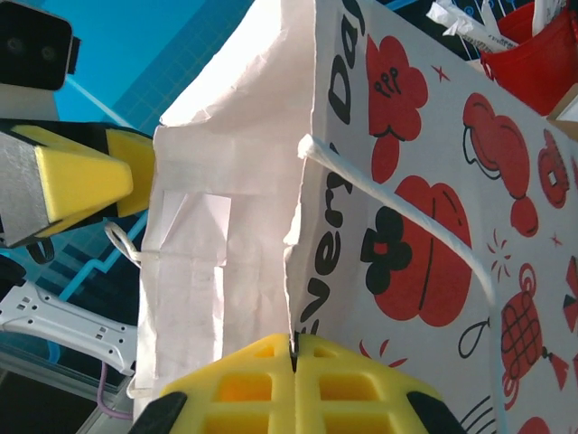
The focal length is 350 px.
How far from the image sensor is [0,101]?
18.8cm

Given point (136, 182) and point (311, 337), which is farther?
point (136, 182)

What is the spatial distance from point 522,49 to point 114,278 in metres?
0.850

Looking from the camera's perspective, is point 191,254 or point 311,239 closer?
point 311,239

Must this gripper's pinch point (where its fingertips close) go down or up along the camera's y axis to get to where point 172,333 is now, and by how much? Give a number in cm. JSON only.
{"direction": "down", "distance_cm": 2.6}

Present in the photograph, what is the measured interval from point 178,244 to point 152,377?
0.072 m

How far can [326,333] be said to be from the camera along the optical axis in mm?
103

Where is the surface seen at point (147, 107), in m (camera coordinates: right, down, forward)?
(-0.310, -0.246, 0.763)

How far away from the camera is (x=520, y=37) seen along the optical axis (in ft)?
1.583

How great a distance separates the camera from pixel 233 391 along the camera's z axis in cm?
7.1

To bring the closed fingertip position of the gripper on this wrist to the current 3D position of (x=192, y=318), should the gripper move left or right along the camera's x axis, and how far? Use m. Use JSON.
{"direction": "left", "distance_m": 0.055}

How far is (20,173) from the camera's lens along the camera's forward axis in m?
0.159

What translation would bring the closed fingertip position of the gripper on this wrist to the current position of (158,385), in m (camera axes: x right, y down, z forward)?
(-0.071, 0.053, 0.093)

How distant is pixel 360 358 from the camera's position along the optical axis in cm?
7.5

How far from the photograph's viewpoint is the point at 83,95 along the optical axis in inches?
27.81

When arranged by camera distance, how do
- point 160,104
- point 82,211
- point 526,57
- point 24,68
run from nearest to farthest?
point 82,211
point 24,68
point 526,57
point 160,104

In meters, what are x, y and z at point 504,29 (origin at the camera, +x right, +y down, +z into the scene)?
(0.296, -0.264, 0.483)

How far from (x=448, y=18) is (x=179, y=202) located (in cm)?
39.8

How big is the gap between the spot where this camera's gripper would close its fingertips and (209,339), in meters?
0.112

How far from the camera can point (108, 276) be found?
2.608 feet

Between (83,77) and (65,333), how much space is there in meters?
0.505

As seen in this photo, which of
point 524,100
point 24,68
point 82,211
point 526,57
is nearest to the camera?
point 82,211

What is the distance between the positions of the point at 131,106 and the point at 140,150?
61.9 cm

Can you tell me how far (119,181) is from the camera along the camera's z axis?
16.8 centimetres

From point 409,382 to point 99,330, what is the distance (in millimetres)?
536

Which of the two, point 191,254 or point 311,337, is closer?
point 311,337

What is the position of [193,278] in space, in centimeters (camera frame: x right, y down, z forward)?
(-5.3, 3.2, 19.4)
